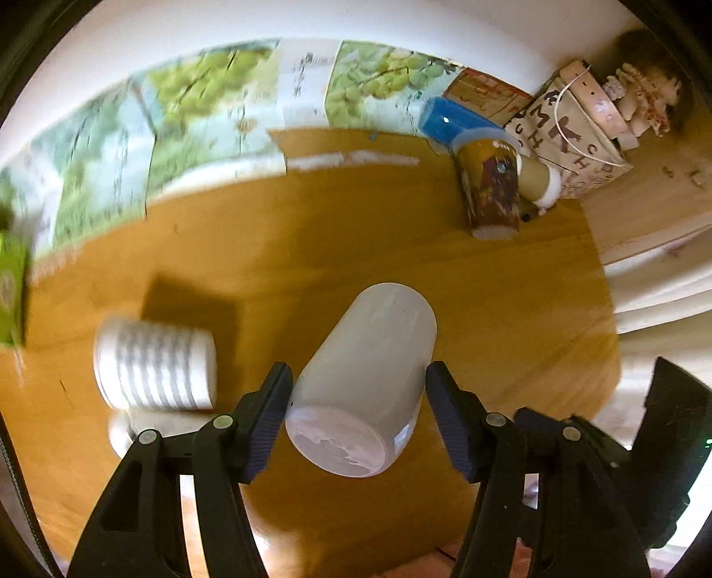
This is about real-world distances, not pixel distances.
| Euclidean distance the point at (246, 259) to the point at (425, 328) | 0.166 m |
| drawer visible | 0 |
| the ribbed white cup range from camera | 0.137 m |
